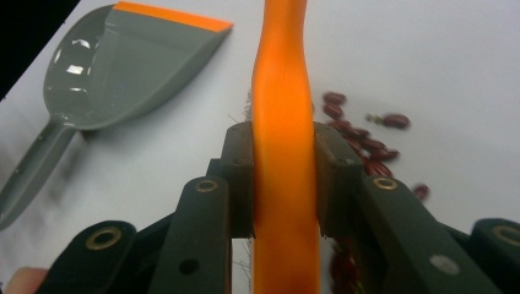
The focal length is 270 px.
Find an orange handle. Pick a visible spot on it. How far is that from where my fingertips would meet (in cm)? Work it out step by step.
Where the fingertips would meet: pixel (280, 162), depth ≈ 11.2 cm
Orange handle: pixel (286, 244), depth ≈ 8.5 cm
Forward = object depth - fingertip depth = 8.5 - 11.2 = -2.7 cm
Right of the fingertips ≈ 0.0 cm
Down from the fingertips ≈ 2.5 cm
Distance = sqrt(forward^2 + right^2 + down^2) = sqrt((-2.7)^2 + 0.0^2 + 2.5^2) = 3.7 cm
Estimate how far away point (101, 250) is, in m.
0.06
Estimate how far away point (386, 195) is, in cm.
6.8
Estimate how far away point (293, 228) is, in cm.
8.5
